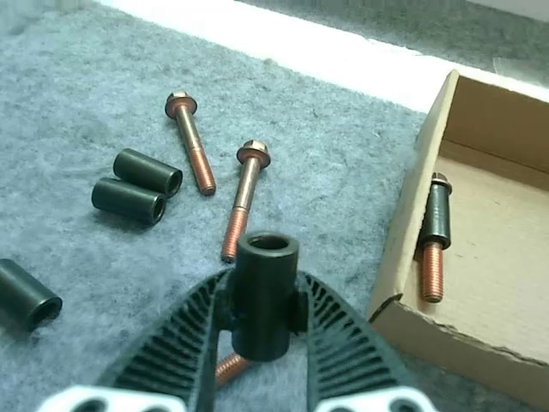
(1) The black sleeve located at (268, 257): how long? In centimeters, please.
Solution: 3.9
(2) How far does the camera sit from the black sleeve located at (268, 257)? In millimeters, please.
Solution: 111
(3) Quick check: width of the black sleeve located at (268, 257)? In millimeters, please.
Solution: 19
